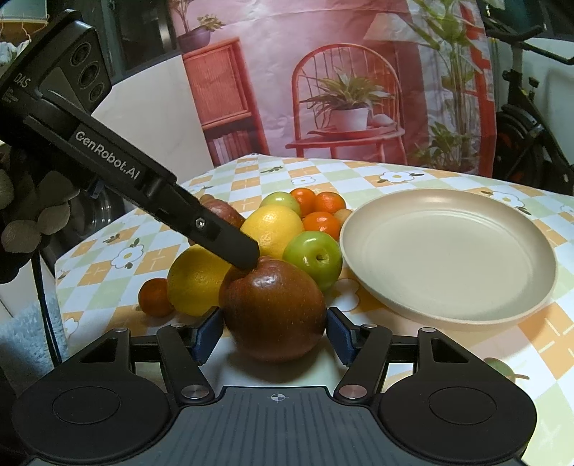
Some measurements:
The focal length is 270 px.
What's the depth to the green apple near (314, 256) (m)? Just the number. 0.185
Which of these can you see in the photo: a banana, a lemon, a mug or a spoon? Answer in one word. Lemon
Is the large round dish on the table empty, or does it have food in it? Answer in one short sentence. The large round dish is empty.
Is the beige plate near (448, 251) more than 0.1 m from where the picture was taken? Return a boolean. True
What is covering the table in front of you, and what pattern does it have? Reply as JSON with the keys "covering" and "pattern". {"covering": "tablecloth", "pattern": "checked with flowers"}
